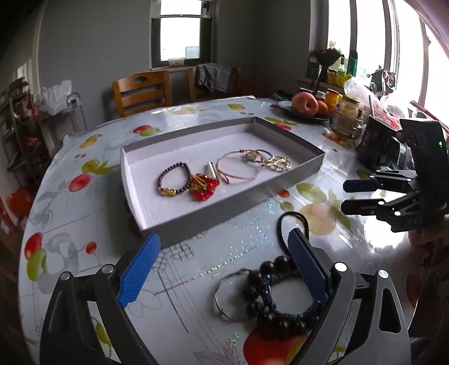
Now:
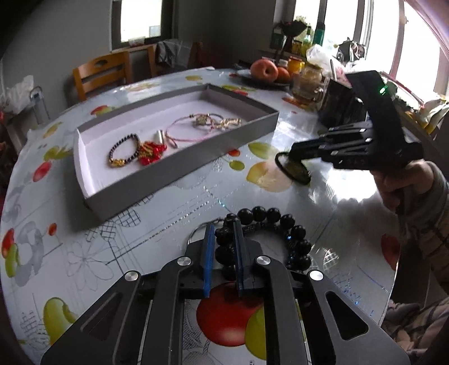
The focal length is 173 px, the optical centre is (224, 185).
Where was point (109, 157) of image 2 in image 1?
[158, 185]
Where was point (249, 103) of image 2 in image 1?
[296, 141]
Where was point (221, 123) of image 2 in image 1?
[271, 162]
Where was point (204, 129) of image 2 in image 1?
[255, 166]
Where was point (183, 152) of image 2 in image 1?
[240, 193]
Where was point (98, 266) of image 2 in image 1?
[145, 295]
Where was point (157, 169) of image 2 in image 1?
[214, 208]
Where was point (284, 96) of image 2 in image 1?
[323, 131]
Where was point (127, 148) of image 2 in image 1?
[177, 177]
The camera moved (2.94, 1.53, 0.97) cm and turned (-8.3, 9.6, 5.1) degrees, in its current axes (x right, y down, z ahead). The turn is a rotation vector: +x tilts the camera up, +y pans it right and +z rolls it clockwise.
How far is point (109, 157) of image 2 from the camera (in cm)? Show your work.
Same point in image 1: (158, 185)
Lens distortion: too large to triangulate
Estimated depth ≈ 19.7 cm
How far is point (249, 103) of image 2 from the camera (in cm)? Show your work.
Same point in image 1: (296, 141)
Lens distortion: too large to triangulate
Estimated depth ≈ 30.0 cm
